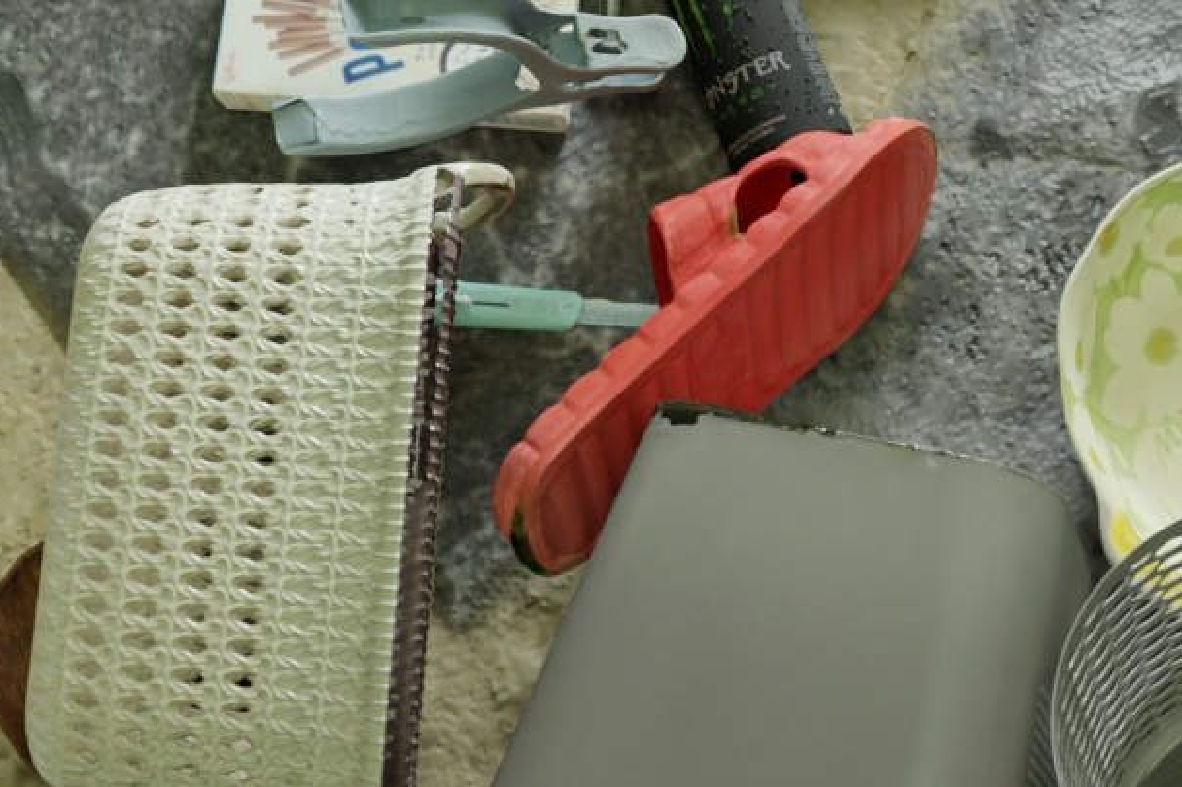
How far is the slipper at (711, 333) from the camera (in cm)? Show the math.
Edge pixels: (494, 498), (931, 130)
Real size across the line of sight ~ 22.2 cm
Size in the image = sqrt((931 - 494)**2 + (498 - 130)**2) = 571 px
Focal length ~ 1780 px
Distance = focal length * real size / size in the image = 1780 * 22.2 / 571 = 69.2 cm
